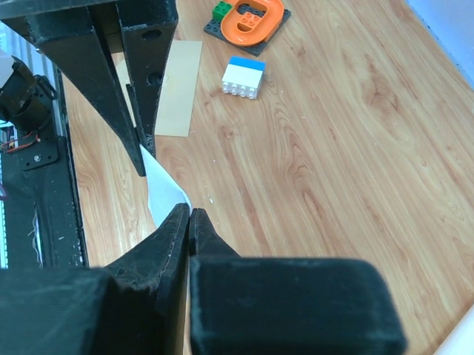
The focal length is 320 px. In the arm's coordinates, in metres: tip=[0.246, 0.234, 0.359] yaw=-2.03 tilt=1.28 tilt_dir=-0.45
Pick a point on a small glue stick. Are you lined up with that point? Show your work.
Small glue stick: at (466, 333)
Where the gripper would land if lowered straight down: (213, 280)
Error right in the picture: about 0.314 m
Error up in the picture: about -0.070 m
Picture right, in the arm's axes = (cos(yaw), sin(yaw)) = (cos(-2.03), sin(-2.03)) = (-0.443, -0.896)
Picture up, in the arm's axes = (-sin(yaw), cos(yaw)) = (0.896, -0.443)
Move = error right * picture right + error up * picture up = 0.314 * (-0.443, -0.896) + (-0.070) * (0.896, -0.443) = (-0.202, -0.250) m
Target = tip + move = (0.246, 0.234) + (-0.202, -0.250) = (0.044, -0.016) m
Distance to move = sqrt((-0.202)^2 + (-0.250)^2) = 0.321 m
Lined up (within 0.02 m)? 0.321 >= 0.02, so no
